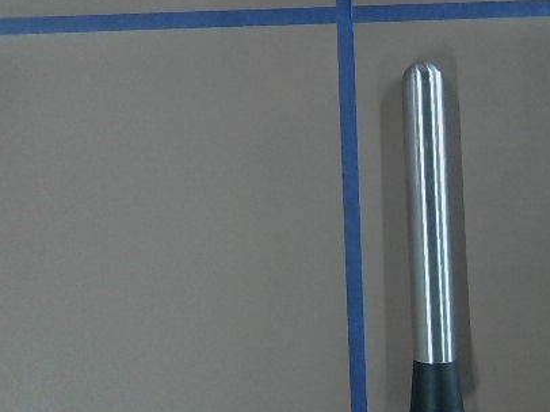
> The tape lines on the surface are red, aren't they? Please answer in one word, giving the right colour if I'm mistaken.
Blue
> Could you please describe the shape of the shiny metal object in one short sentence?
It is a long, straight cylinder with a rounded top end.
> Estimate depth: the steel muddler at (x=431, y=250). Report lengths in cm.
From the lens, the steel muddler at (x=431, y=250) is about 36.1 cm away.
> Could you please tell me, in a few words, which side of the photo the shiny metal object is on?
The right side
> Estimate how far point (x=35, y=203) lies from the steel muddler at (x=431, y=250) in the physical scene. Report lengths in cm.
Measured point to point, the steel muddler at (x=431, y=250) and point (x=35, y=203) are 23.6 cm apart.
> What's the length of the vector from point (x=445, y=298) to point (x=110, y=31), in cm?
distance from point (x=445, y=298) to point (x=110, y=31) is roughly 25.2 cm
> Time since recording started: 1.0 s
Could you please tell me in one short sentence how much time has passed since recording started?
1.0 s has passed since recording started.
